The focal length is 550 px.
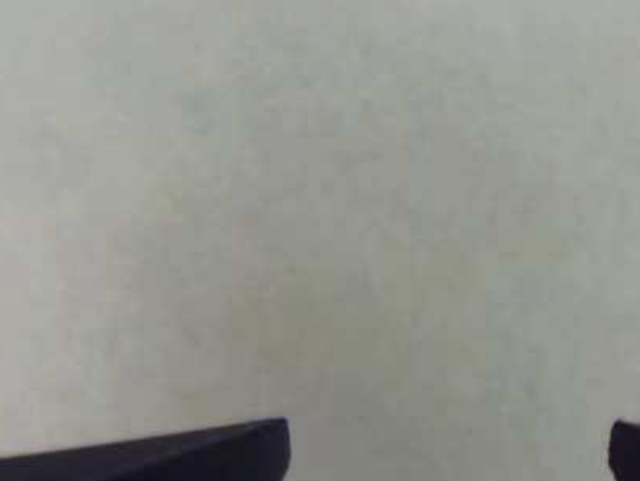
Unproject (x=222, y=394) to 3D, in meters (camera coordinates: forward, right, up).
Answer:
(0.200, -0.039, -0.057)

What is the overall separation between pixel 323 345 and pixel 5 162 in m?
0.160

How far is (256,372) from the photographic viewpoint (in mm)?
203

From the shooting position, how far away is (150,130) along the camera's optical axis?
21.9 centimetres

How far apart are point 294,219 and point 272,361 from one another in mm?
56

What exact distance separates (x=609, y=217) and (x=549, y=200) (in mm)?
34

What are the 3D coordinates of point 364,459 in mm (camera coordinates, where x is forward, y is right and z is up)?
(199, 15, -84)

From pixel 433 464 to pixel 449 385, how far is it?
0.033 metres

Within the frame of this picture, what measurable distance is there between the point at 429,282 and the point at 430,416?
5.5 cm

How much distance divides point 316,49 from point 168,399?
6.22 inches

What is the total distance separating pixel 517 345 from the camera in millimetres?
216

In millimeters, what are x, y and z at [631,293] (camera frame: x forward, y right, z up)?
(228, 147, -23)

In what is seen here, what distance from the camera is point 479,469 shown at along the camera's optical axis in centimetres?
20.3

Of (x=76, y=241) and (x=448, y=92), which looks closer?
(x=76, y=241)

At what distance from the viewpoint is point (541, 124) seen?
0.791 feet

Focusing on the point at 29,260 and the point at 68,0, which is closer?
the point at 29,260

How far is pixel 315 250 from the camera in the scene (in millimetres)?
216

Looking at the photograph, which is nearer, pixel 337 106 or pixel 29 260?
pixel 29 260

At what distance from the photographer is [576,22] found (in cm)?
26.0

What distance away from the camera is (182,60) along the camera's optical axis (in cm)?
22.7

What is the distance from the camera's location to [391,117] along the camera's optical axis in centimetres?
23.2
